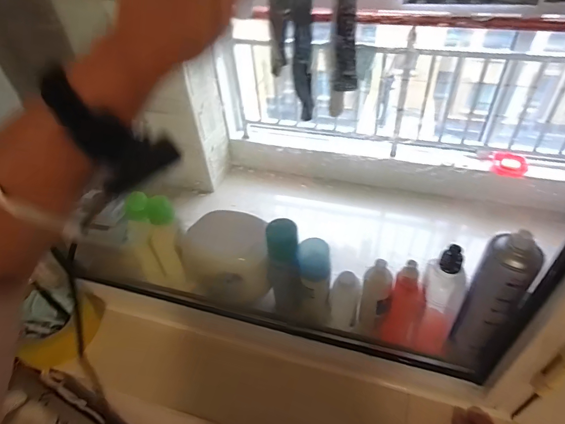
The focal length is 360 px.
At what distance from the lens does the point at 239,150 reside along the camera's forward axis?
260.7 cm

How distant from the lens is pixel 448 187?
246.7cm

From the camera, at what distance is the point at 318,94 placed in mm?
2265

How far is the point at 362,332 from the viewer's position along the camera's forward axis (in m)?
0.62

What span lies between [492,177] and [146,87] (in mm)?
2473

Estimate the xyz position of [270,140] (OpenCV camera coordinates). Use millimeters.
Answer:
(-85, -519, 2586)

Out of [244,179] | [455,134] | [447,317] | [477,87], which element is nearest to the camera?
[447,317]

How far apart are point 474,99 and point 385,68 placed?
562 mm

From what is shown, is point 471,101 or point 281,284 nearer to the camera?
point 281,284

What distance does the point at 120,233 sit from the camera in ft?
2.20

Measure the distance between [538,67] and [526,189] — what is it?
2.334ft

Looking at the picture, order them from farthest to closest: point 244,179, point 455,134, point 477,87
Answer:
point 244,179 → point 455,134 → point 477,87

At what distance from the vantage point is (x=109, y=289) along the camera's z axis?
2.439 feet

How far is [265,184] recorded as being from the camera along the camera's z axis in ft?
9.51

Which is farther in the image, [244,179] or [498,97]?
[244,179]

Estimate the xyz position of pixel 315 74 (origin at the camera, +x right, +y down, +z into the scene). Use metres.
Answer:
(0.207, -0.845, 2.187)

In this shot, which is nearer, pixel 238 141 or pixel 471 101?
pixel 471 101

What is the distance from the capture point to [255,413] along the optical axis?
894 millimetres

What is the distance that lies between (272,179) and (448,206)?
1362 millimetres

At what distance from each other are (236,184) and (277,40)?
1319mm

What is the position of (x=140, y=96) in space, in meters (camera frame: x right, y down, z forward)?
(-0.110, -0.091, 0.283)

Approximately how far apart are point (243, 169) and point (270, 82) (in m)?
0.70

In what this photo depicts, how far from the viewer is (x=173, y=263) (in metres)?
0.67
